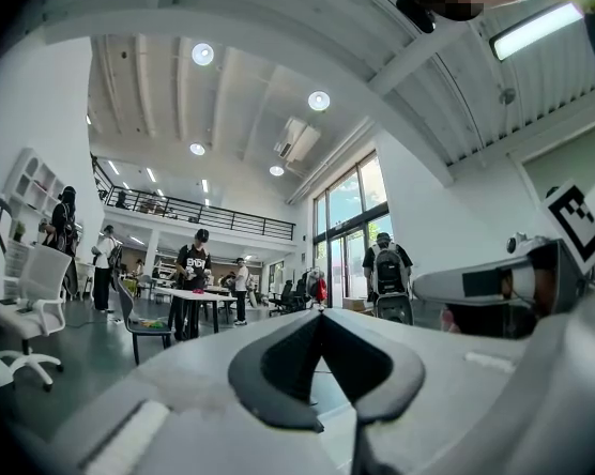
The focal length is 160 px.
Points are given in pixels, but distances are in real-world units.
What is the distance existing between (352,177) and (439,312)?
4.014 metres

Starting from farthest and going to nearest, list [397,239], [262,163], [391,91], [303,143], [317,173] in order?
[262,163]
[317,173]
[303,143]
[397,239]
[391,91]

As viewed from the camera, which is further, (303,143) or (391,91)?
(303,143)

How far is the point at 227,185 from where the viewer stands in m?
6.152

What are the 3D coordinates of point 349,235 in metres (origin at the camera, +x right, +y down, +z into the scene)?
(1.397, -0.034, 4.206)

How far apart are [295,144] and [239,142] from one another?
2503mm

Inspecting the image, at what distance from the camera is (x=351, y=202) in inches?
167.74

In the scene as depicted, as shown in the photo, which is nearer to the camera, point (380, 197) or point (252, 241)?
point (380, 197)

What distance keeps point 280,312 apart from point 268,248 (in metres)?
2.362

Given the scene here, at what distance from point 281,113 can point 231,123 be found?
6.127 feet

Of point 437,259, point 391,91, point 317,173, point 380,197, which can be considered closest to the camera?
point 391,91

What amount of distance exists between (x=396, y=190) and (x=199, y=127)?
22.187 feet

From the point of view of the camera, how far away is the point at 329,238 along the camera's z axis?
4832mm

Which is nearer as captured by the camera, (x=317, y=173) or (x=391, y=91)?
(x=391, y=91)

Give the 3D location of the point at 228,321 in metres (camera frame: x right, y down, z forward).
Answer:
(-1.560, 1.874, 3.322)

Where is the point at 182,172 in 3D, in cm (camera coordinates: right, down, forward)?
(-461.1, -247.6, 550.0)

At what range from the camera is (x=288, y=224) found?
6.617m

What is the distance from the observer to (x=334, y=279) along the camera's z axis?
4422 millimetres

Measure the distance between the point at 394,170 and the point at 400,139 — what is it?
5.729ft

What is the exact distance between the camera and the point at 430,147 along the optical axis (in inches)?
52.63

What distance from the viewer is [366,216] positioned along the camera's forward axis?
3596mm

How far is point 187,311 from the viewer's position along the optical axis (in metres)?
1.908

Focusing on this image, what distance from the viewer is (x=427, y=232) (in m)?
2.046
